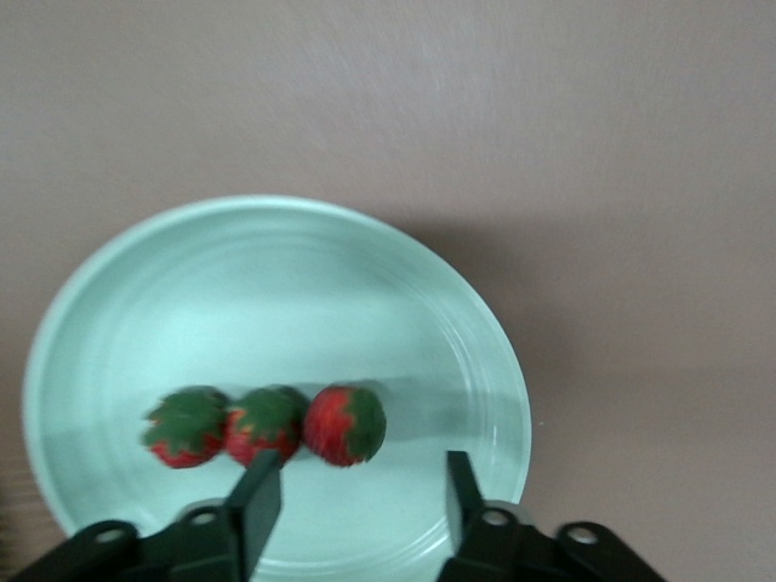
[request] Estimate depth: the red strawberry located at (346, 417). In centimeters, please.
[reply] About 18.0 cm from the camera.
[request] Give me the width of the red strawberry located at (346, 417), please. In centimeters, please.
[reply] Probably around 3.2 cm.
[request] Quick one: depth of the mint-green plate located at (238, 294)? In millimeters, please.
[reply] It's 191 mm away.
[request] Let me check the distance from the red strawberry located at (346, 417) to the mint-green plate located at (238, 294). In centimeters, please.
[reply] My estimate is 6.6 cm.
